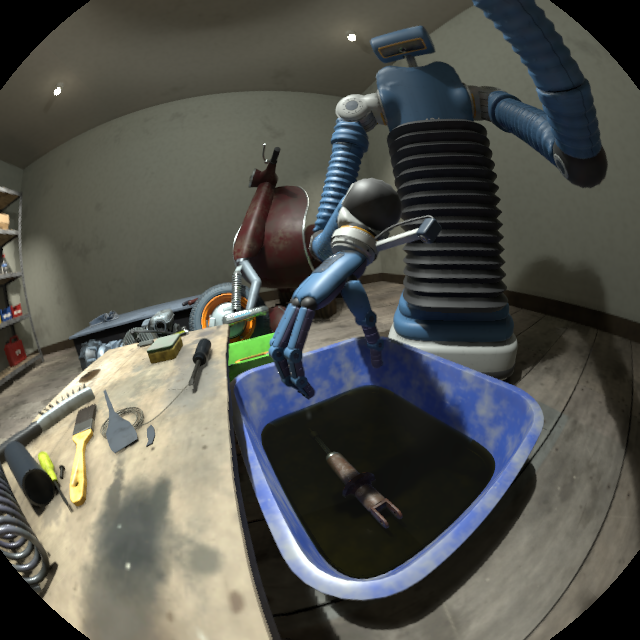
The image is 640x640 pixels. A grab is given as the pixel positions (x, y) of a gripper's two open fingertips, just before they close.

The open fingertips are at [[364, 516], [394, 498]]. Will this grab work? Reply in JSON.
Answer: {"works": true}

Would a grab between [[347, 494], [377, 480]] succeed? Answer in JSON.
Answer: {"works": false, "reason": "slips"}

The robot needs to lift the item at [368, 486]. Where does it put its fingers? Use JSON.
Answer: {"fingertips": [[368, 517], [388, 495]]}

